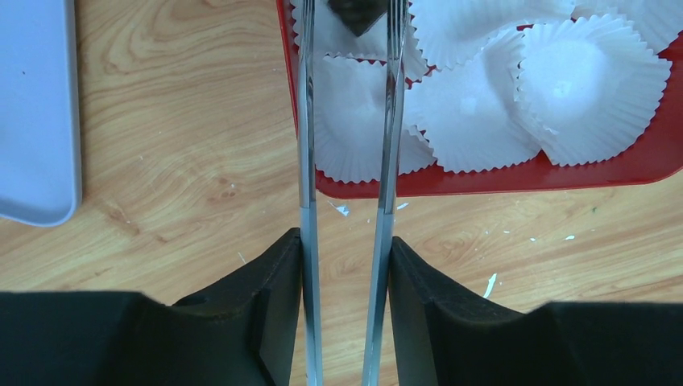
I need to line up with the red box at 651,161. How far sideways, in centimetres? Roughly 15 centimetres to the right for the red box at 651,161.
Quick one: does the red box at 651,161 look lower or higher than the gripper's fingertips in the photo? In the photo, the red box at 651,161 appears higher than the gripper's fingertips.
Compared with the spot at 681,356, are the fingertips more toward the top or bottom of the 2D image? The fingertips are nearer the top of the 2D image than the spot at 681,356.
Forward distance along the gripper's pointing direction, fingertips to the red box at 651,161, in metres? About 0.05 metres, forward only.
